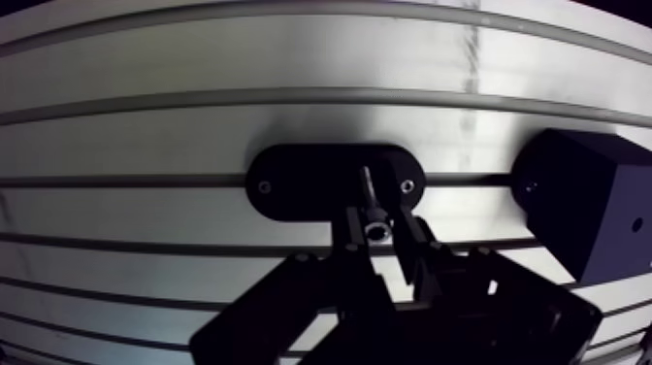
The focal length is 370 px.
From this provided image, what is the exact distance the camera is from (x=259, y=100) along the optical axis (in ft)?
0.682

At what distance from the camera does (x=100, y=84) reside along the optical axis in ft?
0.639

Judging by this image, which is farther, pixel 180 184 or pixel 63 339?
pixel 63 339

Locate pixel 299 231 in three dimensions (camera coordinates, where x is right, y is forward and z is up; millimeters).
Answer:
(-8, 234, -28)

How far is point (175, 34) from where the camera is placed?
18.6cm

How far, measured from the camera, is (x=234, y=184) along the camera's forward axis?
224 mm

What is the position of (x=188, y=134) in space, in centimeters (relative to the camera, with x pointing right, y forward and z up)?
(-7.2, 20.9, 3.0)

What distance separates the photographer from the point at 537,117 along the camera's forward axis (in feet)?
0.673

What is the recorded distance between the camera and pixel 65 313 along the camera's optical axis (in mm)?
267

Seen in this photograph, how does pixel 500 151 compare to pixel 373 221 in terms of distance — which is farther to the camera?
pixel 500 151

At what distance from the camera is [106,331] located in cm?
27.3

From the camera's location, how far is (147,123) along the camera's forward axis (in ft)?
0.675

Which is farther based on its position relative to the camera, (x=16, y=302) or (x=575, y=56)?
(x=16, y=302)

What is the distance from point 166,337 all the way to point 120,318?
4.2cm

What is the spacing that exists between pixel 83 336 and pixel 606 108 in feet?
1.555

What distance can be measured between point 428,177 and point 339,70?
0.289 ft

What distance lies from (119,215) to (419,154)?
0.653ft
